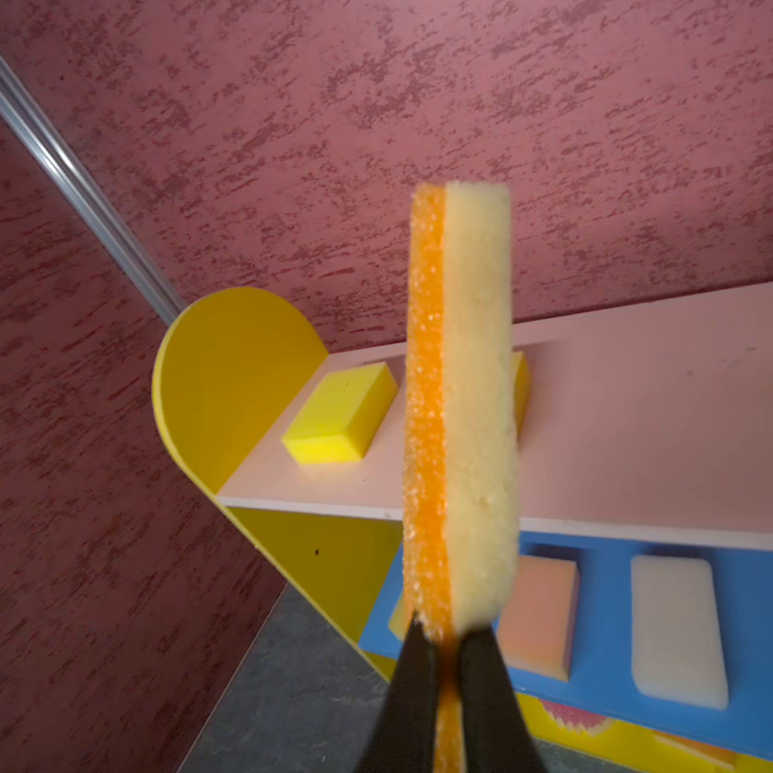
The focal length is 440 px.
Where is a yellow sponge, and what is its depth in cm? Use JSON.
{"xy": [330, 433], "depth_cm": 33.8}
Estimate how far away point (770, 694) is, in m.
0.348
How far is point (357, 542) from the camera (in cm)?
54.7
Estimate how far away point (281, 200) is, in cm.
54.0
